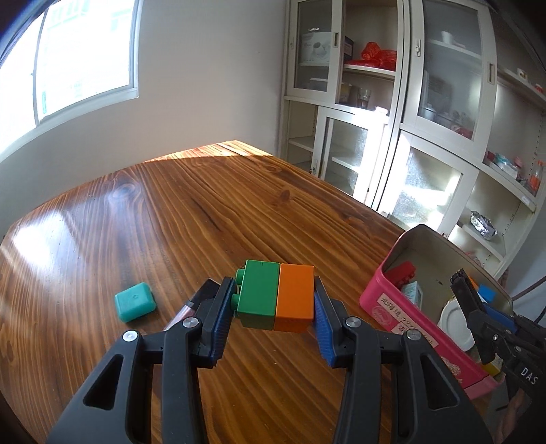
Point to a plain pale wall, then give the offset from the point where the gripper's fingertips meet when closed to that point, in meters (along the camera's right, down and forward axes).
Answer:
(204,79), offset (-0.375, -0.895, 0.814)

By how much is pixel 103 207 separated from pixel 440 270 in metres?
0.694

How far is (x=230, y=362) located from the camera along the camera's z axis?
171mm

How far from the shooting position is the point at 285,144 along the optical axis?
152.7 centimetres

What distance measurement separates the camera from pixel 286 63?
111.2 cm

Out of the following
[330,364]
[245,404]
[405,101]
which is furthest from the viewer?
[405,101]

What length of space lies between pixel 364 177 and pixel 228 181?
34.56 inches

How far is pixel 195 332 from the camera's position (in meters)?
0.072

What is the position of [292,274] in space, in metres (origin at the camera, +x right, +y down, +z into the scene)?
(0.013, 0.025, 0.110)

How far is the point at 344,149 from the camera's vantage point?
1.151 metres

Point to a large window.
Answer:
[78,55]

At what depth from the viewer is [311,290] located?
0.340 feet

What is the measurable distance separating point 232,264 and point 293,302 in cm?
18.5

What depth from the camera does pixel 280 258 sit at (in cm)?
28.8

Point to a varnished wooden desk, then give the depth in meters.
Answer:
[212, 218], 0.351 meters

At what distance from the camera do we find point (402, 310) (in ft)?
0.565

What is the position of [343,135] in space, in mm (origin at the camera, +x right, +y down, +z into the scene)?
(433, -546, 1093)

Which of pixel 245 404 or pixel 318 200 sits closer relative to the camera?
pixel 245 404

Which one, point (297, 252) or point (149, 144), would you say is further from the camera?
point (149, 144)

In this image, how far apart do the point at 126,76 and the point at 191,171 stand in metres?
0.939
